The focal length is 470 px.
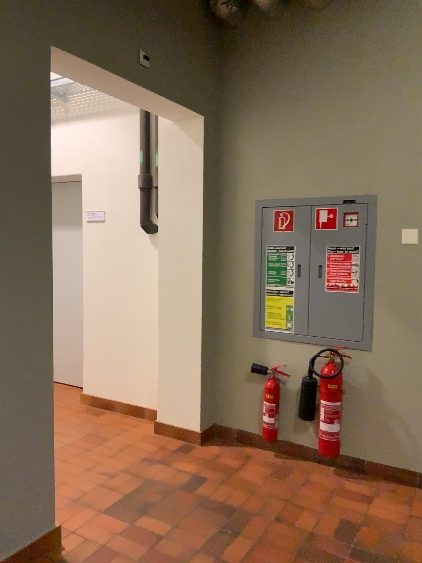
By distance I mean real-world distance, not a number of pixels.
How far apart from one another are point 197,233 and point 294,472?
1.68 meters

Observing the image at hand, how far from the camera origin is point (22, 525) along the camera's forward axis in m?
2.06

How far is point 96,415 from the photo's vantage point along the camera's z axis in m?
3.82

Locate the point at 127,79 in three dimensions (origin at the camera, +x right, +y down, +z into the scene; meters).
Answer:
(-0.44, -1.05, 2.51)

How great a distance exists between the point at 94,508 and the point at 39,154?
1.84 m

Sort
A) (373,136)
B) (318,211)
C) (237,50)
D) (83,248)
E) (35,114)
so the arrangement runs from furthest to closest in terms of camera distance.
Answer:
(83,248) > (237,50) > (318,211) > (373,136) > (35,114)

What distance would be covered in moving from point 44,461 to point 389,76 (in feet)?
9.13

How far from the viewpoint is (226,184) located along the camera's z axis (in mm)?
3361

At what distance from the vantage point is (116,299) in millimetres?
3947

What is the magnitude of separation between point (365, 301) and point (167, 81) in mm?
1803

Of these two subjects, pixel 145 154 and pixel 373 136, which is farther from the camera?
pixel 145 154

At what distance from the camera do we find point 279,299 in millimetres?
3188

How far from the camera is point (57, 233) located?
4.37m

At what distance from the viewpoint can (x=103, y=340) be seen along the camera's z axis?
13.3 feet

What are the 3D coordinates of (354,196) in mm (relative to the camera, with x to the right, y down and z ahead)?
(891, -493, 2896)

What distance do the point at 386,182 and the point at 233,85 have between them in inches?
50.9

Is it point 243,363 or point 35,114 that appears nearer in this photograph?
point 35,114

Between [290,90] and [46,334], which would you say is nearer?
[46,334]

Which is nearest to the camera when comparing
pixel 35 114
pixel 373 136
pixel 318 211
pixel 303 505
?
pixel 35 114

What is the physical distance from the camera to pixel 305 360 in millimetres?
3105

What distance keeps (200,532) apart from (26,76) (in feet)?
7.38

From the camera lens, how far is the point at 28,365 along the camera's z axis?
2020 mm

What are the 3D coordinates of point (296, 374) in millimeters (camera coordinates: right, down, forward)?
(584, 664, 3148)
